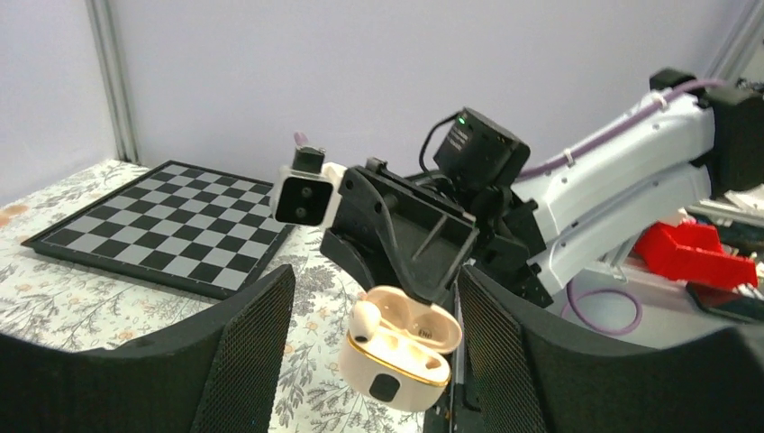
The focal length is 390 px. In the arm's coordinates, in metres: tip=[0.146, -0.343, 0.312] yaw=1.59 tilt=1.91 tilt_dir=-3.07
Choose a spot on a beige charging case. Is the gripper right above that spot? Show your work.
Beige charging case: pixel (394, 365)
Going straight down, the gripper lands at: (360, 363)
Error right in the picture ≈ 0.015 m
Error up in the picture ≈ 0.000 m
Picture right, in the arm's axes = (cos(yaw), sin(yaw)) = (cos(1.59), sin(1.59)) = (-0.019, 1.000)
Picture up, in the arm's axes = (-sin(yaw), cos(yaw)) = (-1.000, -0.019)
Move = error right × picture right + error up × picture up = 0.015 × (-0.019, 1.000) + 0.000 × (-1.000, -0.019) = (0.000, 0.015) m
Target = tip + move = (0.146, -0.343) + (0.000, 0.015) = (0.146, -0.328) m
Length of the move = √(0.000² + 0.015²) = 0.015 m
Lined up (within 0.02 m)? 0.015 < 0.02, so yes
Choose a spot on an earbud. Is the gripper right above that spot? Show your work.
Earbud: pixel (364, 313)
Going straight down, the gripper lands at: (360, 363)
Error right in the picture ≈ -0.002 m
Error up in the picture ≈ 0.010 m
Picture right, in the arm's axes = (cos(yaw), sin(yaw)) = (cos(1.59), sin(1.59)) = (-0.019, 1.000)
Picture up, in the arm's axes = (-sin(yaw), cos(yaw)) = (-1.000, -0.019)
Move = error right × picture right + error up × picture up = -0.002 × (-0.019, 1.000) + 0.010 × (-1.000, -0.019) = (-0.010, -0.002) m
Target = tip + move = (0.146, -0.343) + (-0.010, -0.002) = (0.136, -0.345) m
Length of the move = √((-0.010)² + (-0.002)²) = 0.010 m
Lined up (within 0.02 m)? 0.010 < 0.02, so yes
